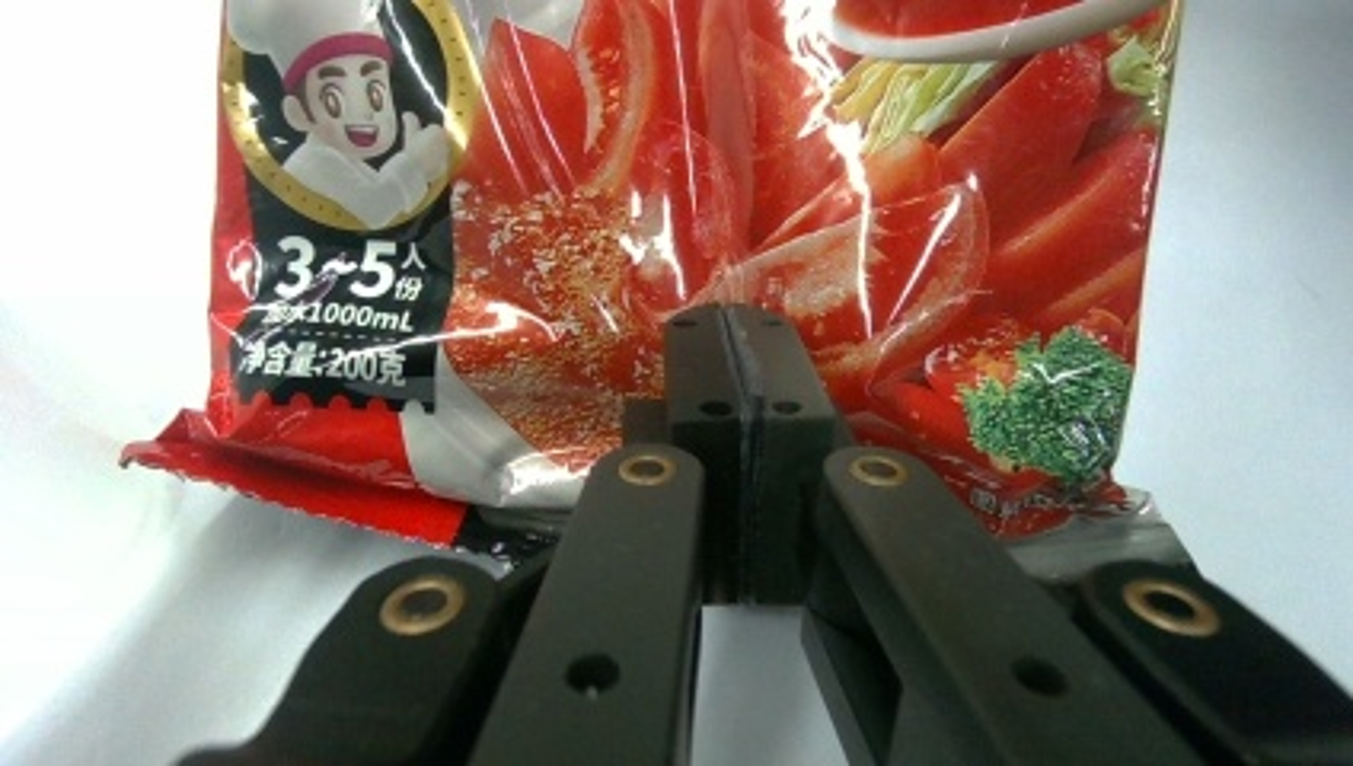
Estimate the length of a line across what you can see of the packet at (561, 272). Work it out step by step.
Actual size ~ 12.5 cm
Opposite edges: (212, 272), (1140, 272)
Size in pixels = 1140 - 212 = 928 px
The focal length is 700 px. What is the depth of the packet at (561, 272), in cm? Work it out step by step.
Distance from the camera = focal length * actual size / size in pixels = 700 * 12.5 / 928 = 9.4 cm
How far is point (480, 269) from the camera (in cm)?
9.3
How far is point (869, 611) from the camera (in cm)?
6.4
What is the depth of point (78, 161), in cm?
17.7
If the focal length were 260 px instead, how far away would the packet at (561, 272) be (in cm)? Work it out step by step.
Distance from the camera = focal length * actual size / size in pixels = 260 * 12.5 / 928 = 3.5 cm
